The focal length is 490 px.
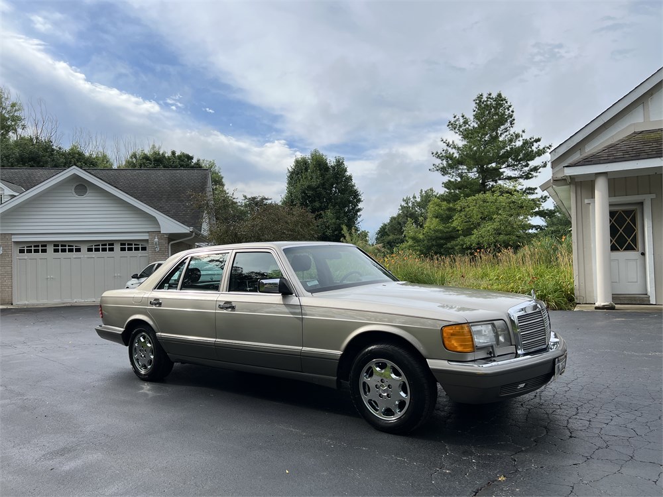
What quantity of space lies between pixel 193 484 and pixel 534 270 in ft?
39.0

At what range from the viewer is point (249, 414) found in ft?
15.2

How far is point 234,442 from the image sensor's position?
395 centimetres

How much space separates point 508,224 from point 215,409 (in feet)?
85.3

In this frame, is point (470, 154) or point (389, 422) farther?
point (470, 154)

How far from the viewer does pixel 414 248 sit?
36.7 meters

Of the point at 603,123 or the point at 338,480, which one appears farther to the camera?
the point at 603,123

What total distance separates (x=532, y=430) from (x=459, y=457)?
87 cm

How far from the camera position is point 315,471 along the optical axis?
11.1 feet

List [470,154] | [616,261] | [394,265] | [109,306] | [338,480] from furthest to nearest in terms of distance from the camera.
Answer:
1. [470,154]
2. [394,265]
3. [616,261]
4. [109,306]
5. [338,480]

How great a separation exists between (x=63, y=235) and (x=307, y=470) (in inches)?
754

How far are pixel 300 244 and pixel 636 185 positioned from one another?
9.75 m

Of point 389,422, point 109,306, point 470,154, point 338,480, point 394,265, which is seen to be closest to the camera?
point 338,480

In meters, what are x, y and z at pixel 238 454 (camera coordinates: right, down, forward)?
(-0.71, 1.56, 3.70)

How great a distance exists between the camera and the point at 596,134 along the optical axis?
12289 millimetres

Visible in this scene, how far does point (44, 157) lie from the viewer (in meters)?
40.0

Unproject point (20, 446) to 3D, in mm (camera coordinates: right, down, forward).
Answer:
(-2566, 1635, 4039)

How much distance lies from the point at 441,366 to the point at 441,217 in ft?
105

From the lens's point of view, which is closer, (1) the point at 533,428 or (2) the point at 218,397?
(1) the point at 533,428

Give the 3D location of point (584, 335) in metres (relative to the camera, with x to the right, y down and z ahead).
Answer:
(4.20, 1.45, 8.12)

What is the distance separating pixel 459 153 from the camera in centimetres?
3559

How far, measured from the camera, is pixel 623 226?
1170 centimetres

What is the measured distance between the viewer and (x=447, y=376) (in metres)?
3.64
